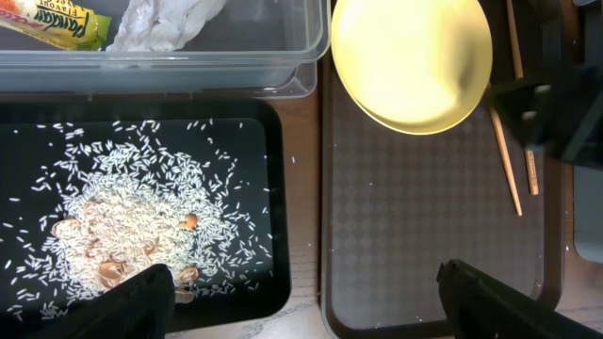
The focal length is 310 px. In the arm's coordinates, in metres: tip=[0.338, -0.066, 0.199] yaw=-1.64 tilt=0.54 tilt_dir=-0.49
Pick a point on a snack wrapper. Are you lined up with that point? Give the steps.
Snack wrapper: pixel (57, 22)
Where the gripper would land: (252, 212)
Offset right in the picture ≈ -0.158 m
Offset up in the picture ≈ 0.157 m
Picture right, in the arm's axes = (cos(yaw), sin(yaw)) = (cos(-1.64), sin(-1.64)) = (-0.069, -0.998)
Picture up, in the arm's axes = (-sin(yaw), cos(yaw)) = (0.998, -0.069)
Move = offset right × picture right + offset up × picture up = -0.158 × (-0.069, -0.998) + 0.157 × (0.998, -0.069) = (0.168, 0.147) m
Goal = tip + move = (0.338, -0.066) + (0.168, 0.147) = (0.506, 0.081) m
Distance to move = √(0.168² + 0.147²) = 0.223 m
Lined up (within 0.02 m)? 0.223 ≥ 0.02, so no
